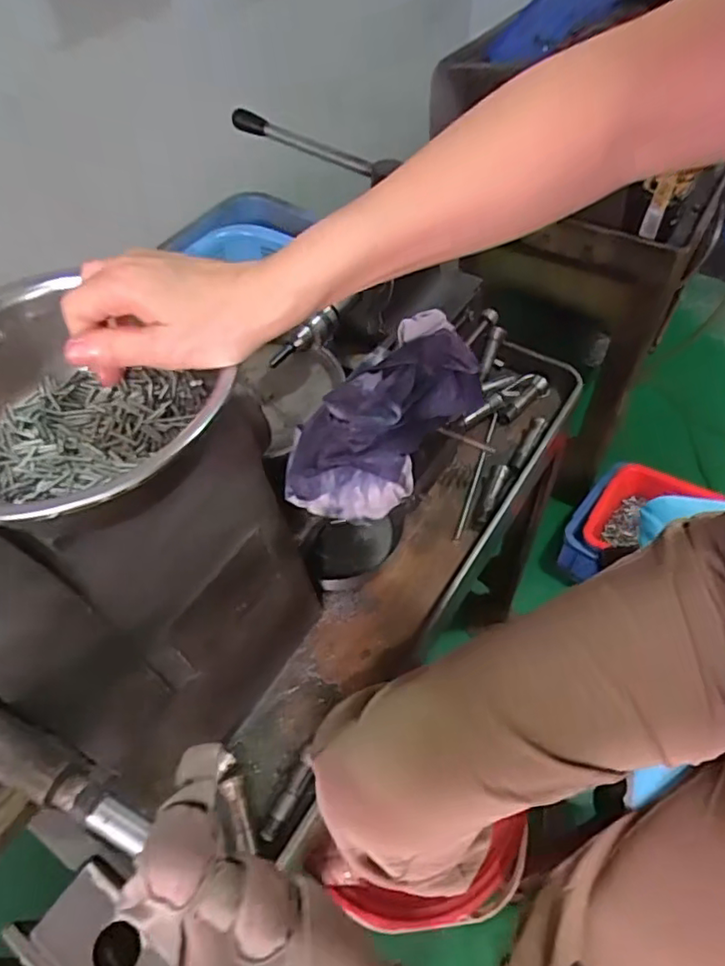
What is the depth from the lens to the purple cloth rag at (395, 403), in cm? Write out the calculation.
Edges: (446, 316), (294, 506)
True span across the view ~ 17.9 cm
Span in the image = sqrt((446 - 294)**2 + (506 - 316)**2) = 243 px
Focal length ~ 600 px
Distance = focal length * true span / span in the image = 600 * 17.9 / 243 = 44.2 cm
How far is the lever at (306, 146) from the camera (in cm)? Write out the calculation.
Edges: (231, 121), (390, 174)
True span across the view ~ 16.3 cm
Span in the image = sqrt((390 - 231)**2 + (174 - 121)**2) = 168 px
Distance = focal length * true span / span in the image = 600 * 16.3 / 168 = 58.2 cm
